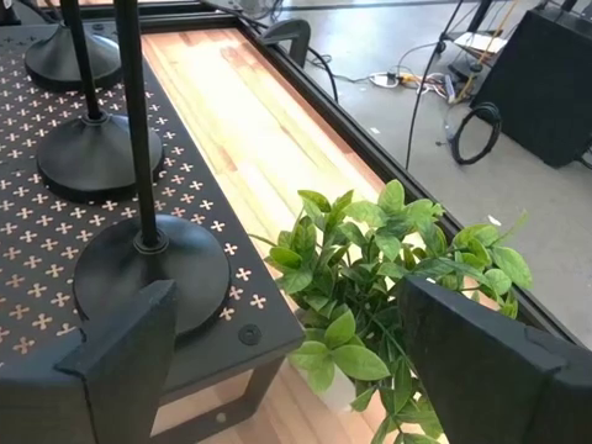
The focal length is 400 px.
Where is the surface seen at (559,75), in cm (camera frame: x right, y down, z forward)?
(130.9, -73.1, 213.0)

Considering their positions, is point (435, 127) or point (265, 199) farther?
point (435, 127)

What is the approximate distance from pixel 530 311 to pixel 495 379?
36.1 cm

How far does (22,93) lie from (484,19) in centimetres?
362.3

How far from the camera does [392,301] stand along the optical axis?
226 millimetres

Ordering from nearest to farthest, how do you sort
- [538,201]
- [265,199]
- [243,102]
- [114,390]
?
[114,390] < [265,199] < [243,102] < [538,201]

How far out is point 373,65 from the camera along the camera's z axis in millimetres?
2762

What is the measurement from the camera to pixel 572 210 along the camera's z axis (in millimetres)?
2053

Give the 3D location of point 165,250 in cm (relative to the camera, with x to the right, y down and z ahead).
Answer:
(-5.3, 1.2, 15.9)

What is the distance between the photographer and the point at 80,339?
6.4 centimetres

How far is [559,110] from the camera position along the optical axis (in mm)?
2183

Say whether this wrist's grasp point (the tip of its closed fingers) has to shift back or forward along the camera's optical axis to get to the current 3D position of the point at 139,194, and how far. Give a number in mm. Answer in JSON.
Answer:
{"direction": "forward", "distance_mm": 26}

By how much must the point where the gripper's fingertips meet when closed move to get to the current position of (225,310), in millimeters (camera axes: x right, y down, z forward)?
(-31, 20, 68)

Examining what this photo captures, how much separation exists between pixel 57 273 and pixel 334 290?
0.485 feet

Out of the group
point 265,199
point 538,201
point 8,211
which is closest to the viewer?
point 8,211

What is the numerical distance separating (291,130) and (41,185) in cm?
36.2

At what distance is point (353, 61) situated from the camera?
108.29 inches

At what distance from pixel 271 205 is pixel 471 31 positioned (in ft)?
10.839

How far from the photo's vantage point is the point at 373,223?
20.9cm

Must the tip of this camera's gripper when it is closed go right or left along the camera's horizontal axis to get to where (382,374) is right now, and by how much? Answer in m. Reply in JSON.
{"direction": "right", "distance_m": 0.042}

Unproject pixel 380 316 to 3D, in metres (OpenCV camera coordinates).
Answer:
(0.046, 0.052, 0.225)

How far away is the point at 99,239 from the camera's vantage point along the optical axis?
0.574 feet

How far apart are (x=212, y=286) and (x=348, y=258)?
9.0cm

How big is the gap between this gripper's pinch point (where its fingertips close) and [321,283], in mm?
125

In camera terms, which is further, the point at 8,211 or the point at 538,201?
the point at 538,201

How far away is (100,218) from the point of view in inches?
7.76

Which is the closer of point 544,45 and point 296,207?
point 296,207
